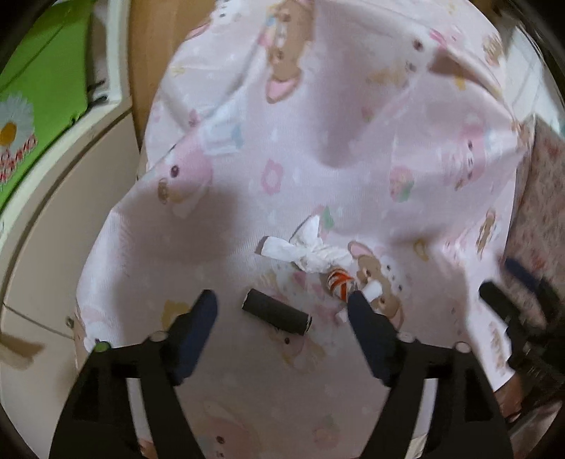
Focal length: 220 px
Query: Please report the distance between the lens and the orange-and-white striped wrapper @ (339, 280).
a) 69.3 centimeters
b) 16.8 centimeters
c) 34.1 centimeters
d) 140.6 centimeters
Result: b) 16.8 centimeters
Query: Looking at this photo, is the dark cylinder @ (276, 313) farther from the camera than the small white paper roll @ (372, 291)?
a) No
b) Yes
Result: a) No
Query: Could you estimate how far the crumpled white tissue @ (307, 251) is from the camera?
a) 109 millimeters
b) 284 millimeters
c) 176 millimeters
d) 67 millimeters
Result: c) 176 millimeters
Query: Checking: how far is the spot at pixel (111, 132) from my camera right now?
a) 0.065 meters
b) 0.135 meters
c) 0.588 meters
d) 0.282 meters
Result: d) 0.282 meters
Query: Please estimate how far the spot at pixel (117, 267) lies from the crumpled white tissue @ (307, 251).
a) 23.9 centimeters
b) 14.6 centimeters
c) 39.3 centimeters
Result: b) 14.6 centimeters
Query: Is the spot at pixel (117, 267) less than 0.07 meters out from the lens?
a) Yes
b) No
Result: b) No
